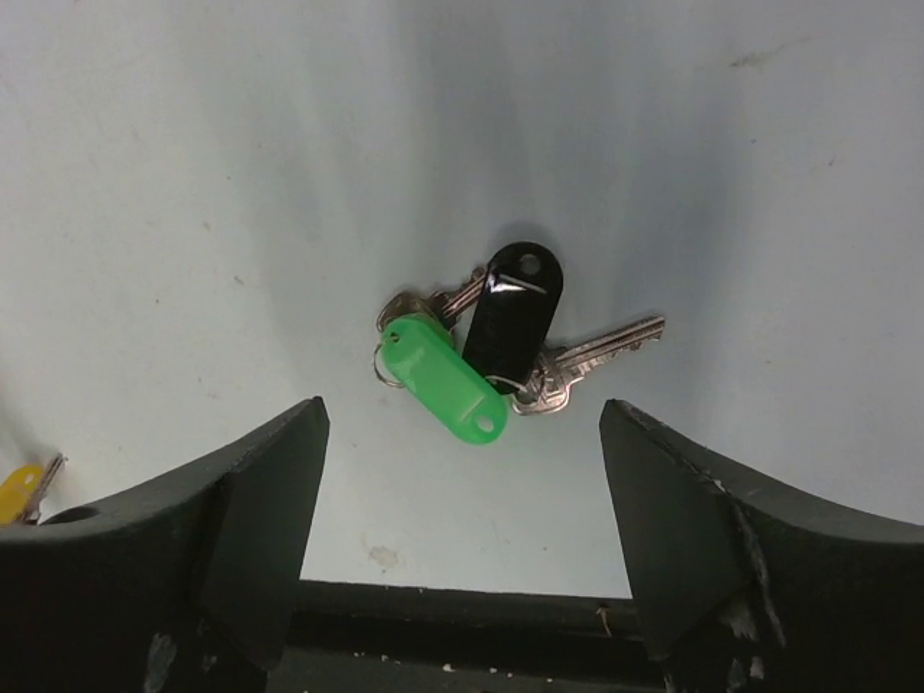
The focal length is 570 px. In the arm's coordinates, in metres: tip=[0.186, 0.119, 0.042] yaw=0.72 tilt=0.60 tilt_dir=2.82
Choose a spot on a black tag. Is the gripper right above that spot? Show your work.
Black tag: at (517, 302)
Spot straight below the gripper: (494, 372)
Gap right in the picture ≈ 0.007 m
Gap up in the picture ≈ 0.023 m
Picture right, in the arm's axes = (cos(yaw), sin(yaw)) = (cos(0.72), sin(0.72)) = (0.752, 0.659)
Picture up, in the arm's axes = (-sin(yaw), cos(yaw)) = (-0.659, 0.752)
Move = gap right * picture right + gap up * picture up = 0.007 * (0.752, 0.659) + 0.023 * (-0.659, 0.752) = (-0.010, 0.022) m
Target = tip + move = (0.186, 0.119) + (-0.010, 0.022) = (0.176, 0.141) m
Length of the move = sqrt((-0.010)^2 + 0.022^2) = 0.024 m
Lined up (within 0.02 m)? 0.024 >= 0.02, so no
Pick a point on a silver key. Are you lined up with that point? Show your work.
Silver key: at (563, 367)
Spot straight below the gripper: (494, 372)
Gap right in the picture ≈ 0.020 m
Gap up in the picture ≈ 0.001 m
Picture right, in the arm's axes = (cos(yaw), sin(yaw)) = (cos(0.72), sin(0.72)) = (0.752, 0.659)
Picture up, in the arm's axes = (-sin(yaw), cos(yaw)) = (-0.659, 0.752)
Move = gap right * picture right + gap up * picture up = 0.020 * (0.752, 0.659) + 0.001 * (-0.659, 0.752) = (0.014, 0.014) m
Target = tip + move = (0.186, 0.119) + (0.014, 0.014) = (0.200, 0.133) m
Length of the move = sqrt(0.014^2 + 0.014^2) = 0.01980 m
Lined up (within 0.02 m)? 0.01980 < 0.02, so yes
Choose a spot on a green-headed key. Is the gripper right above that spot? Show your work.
Green-headed key: at (419, 354)
Spot straight below the gripper: (494, 372)
Gap right in the picture ≈ -0.023 m
Gap up in the picture ≈ 0.004 m
Picture right, in the arm's axes = (cos(yaw), sin(yaw)) = (cos(0.72), sin(0.72)) = (0.752, 0.659)
Picture up, in the arm's axes = (-sin(yaw), cos(yaw)) = (-0.659, 0.752)
Move = gap right * picture right + gap up * picture up = -0.023 * (0.752, 0.659) + 0.004 * (-0.659, 0.752) = (-0.020, -0.012) m
Target = tip + move = (0.186, 0.119) + (-0.020, -0.012) = (0.166, 0.107) m
Length of the move = sqrt((-0.020)^2 + (-0.012)^2) = 0.023 m
Lined up (within 0.02 m)? 0.023 >= 0.02, so no
